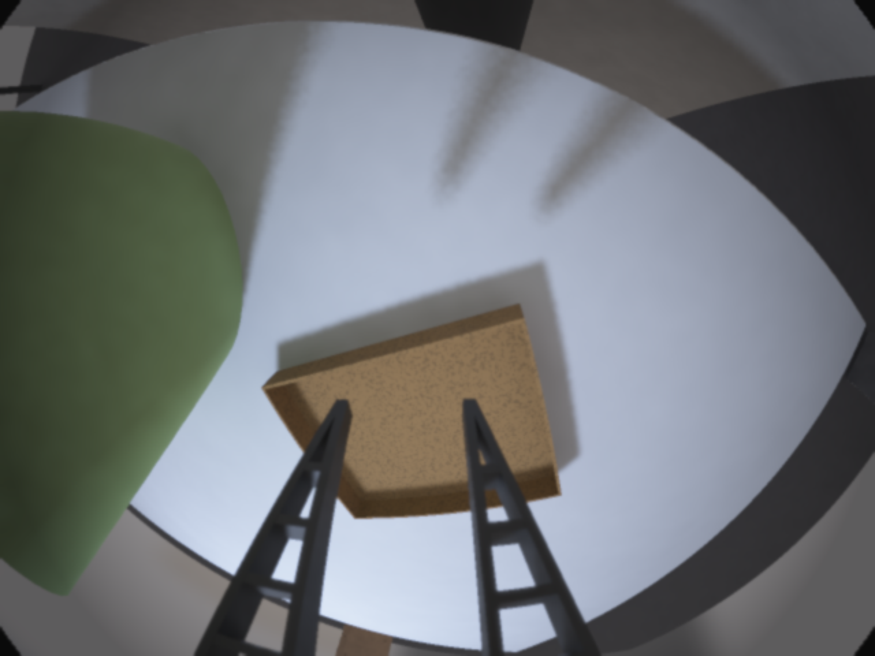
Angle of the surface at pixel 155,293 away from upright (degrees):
10
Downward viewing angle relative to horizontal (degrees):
65
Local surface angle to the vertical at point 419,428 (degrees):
90
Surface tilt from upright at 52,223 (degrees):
6
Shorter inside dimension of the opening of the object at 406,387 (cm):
12
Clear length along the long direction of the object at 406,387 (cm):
14
